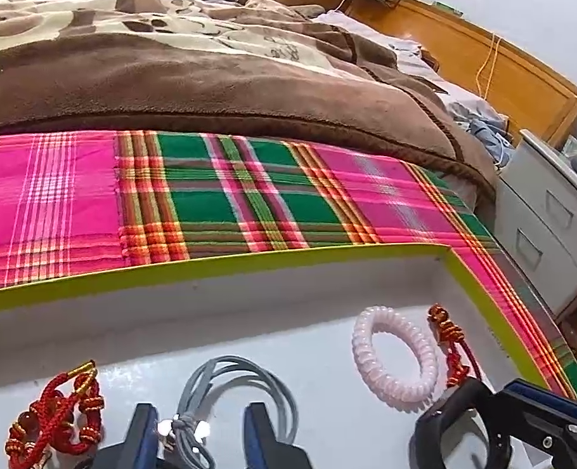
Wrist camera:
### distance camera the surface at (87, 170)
22.8 cm

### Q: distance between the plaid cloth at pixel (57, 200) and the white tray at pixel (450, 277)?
24.8 cm

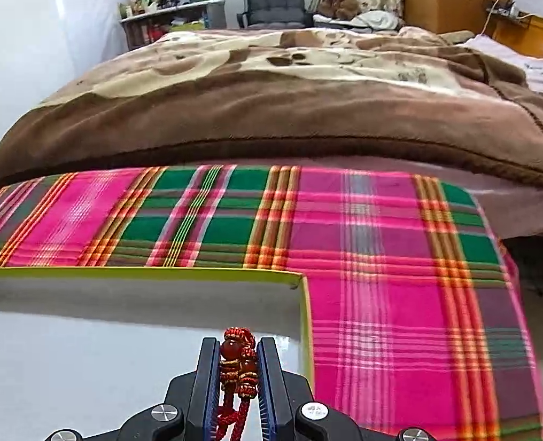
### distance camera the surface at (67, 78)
163.9 cm

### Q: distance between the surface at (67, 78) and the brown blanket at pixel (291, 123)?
180.3 cm

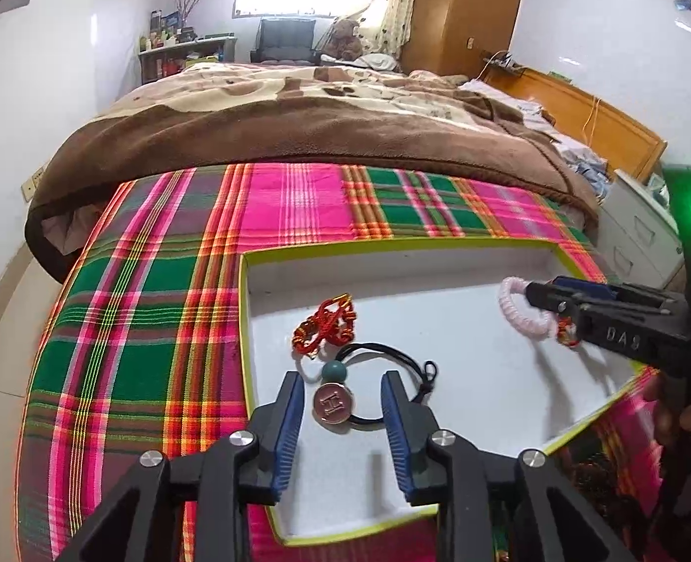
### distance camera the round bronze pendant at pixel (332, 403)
13.8 cm

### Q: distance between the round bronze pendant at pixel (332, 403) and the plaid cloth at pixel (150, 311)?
13.1 cm

